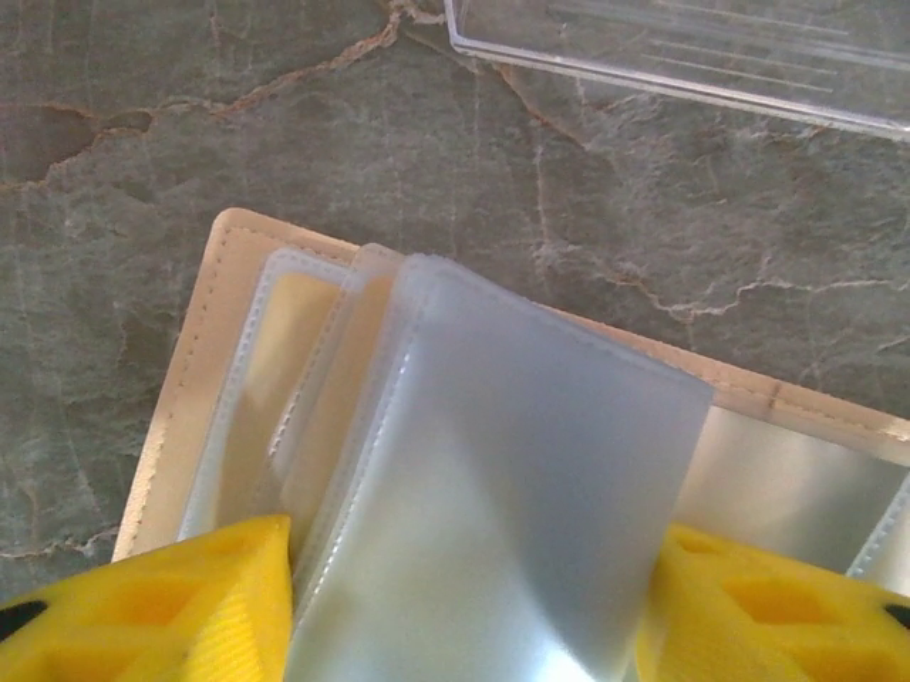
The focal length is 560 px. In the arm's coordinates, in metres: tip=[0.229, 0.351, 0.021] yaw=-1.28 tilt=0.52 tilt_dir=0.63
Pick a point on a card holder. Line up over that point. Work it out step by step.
Card holder: at (498, 505)
Spot straight below the gripper: (465, 540)
Gap right in the image: about 0.006 m
Gap up in the image: about 0.007 m
Image right, in the arm's axes = (cos(yaw), sin(yaw)) = (cos(-1.28), sin(-1.28)) = (0.287, -0.958)
Image up, in the arm's axes = (-sin(yaw), cos(yaw)) = (0.958, 0.287)
Move = gap right * image right + gap up * image up = 0.006 * (0.287, -0.958) + 0.007 * (0.958, 0.287) = (0.008, -0.004) m
Target = tip + move = (0.229, 0.351) + (0.008, -0.004) = (0.237, 0.347) m
Distance to move = sqrt(0.008^2 + (-0.004)^2) = 0.009 m
Lined up before the move (within 0.02 m)? 0.009 < 0.02, so yes
